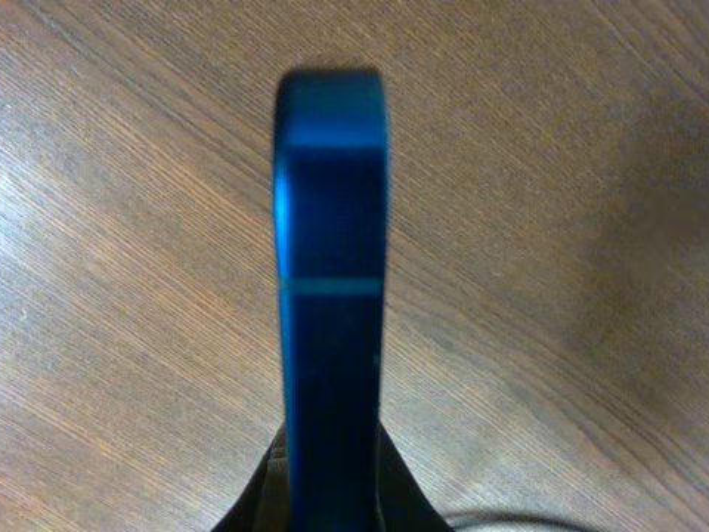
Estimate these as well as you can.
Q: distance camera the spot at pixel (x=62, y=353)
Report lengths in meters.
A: 0.255 meters
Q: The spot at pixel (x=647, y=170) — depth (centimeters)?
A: 24.6 centimeters
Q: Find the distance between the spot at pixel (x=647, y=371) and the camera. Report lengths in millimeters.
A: 273 millimeters
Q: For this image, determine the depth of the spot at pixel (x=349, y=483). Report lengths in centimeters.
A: 6.3 centimeters
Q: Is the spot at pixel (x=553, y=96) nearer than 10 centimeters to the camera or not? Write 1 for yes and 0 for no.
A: 0
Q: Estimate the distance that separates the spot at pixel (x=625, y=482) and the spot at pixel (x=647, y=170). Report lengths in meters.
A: 0.184 meters
